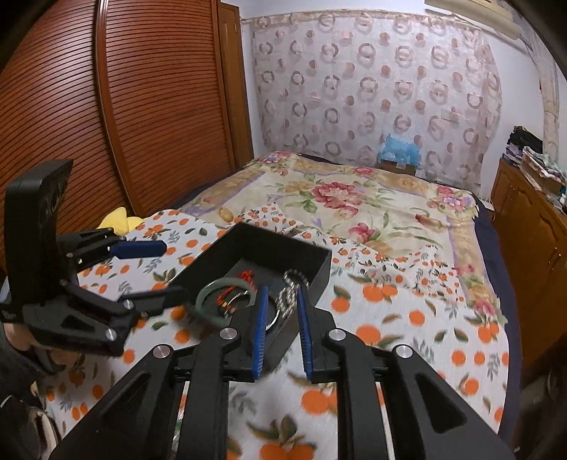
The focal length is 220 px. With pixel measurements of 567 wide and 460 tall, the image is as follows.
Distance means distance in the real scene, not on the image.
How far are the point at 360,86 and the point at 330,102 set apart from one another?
32.3 centimetres

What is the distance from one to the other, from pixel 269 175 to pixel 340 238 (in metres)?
0.650

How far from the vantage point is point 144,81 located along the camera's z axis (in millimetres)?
619

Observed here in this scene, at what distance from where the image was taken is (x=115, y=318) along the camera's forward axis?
0.331 feet

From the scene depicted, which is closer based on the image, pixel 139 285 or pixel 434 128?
pixel 139 285

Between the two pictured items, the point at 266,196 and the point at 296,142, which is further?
the point at 296,142

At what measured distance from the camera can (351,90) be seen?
4.892 feet

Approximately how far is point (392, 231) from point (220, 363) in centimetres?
83.6

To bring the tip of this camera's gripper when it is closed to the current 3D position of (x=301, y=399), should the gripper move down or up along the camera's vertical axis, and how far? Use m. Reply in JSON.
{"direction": "down", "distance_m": 0.110}

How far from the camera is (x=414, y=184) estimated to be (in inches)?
40.95

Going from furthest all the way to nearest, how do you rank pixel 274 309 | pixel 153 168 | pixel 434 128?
1. pixel 434 128
2. pixel 153 168
3. pixel 274 309

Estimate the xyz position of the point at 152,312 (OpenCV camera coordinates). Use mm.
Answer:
(-91, 51, 127)

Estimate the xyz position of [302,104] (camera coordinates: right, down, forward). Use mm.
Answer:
(185, -1264, 1765)

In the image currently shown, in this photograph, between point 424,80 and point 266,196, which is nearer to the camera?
point 266,196

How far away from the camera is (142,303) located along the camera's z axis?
4.86 inches

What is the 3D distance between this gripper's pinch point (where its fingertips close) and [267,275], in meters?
0.153

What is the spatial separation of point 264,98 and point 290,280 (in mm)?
2200

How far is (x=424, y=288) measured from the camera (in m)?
0.474

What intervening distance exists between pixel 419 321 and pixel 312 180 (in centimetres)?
105.9

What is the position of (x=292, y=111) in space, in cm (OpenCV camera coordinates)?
(9.8, -123.0, 185.5)

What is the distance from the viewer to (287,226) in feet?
2.511

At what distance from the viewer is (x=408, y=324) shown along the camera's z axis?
7.93 inches

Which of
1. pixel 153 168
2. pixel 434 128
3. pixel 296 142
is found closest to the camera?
pixel 153 168

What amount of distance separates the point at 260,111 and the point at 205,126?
1.203 metres

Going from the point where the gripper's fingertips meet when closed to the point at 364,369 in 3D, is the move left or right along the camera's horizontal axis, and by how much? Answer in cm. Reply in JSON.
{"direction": "right", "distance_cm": 2.6}

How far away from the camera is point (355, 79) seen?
1413mm

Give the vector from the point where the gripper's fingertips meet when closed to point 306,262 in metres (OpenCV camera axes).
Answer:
(0.026, -0.010, 0.120)
